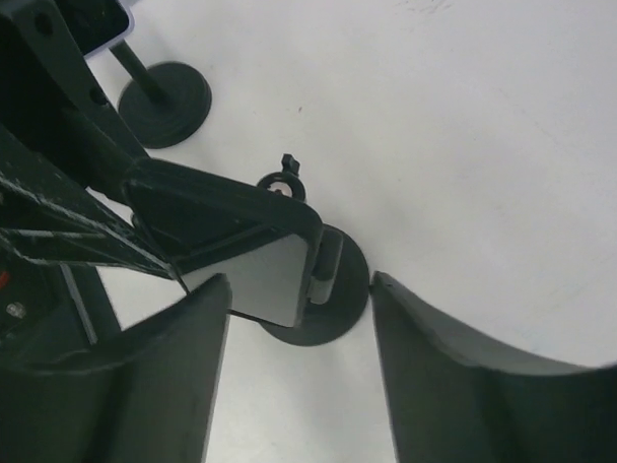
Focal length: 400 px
Operator: Is point (594, 374) more in the foreground than point (441, 192)?
1) No
2) Yes
Robot: 2) Yes
Operator: Is point (548, 88) more in the foreground than point (194, 196)?
1) Yes
2) No
Robot: 2) No
Operator: Is point (419, 361) more in the foreground than point (321, 28)?
1) Yes
2) No
Robot: 1) Yes
